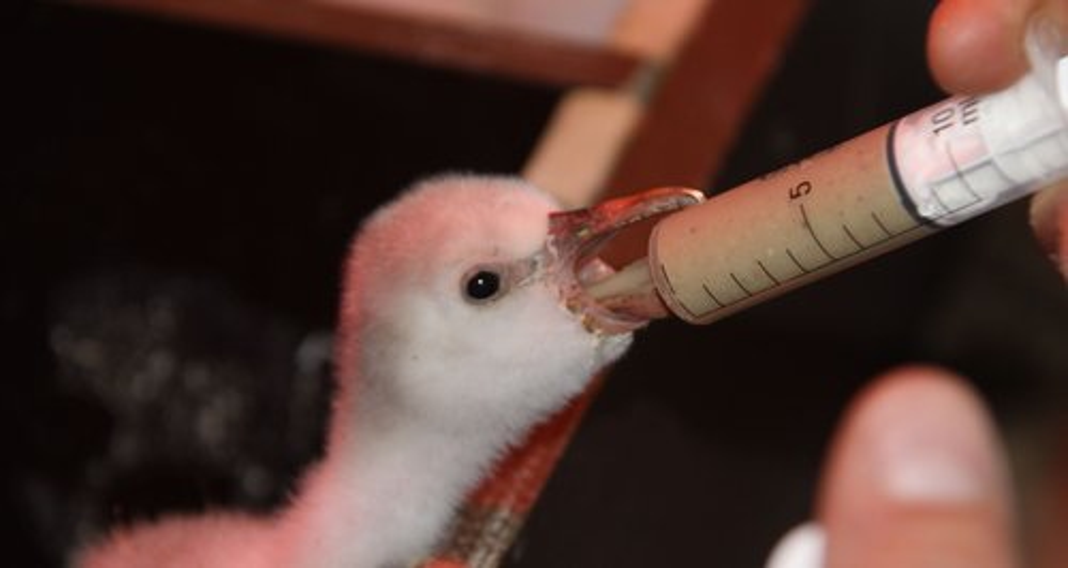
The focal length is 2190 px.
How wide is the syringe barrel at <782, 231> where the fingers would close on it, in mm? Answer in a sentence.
To grasp the syringe barrel at <782, 231>, the gripper must open about 20 mm.
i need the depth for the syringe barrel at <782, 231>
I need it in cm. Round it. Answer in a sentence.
In this image, the depth of the syringe barrel at <782, 231> is roughly 37 cm.
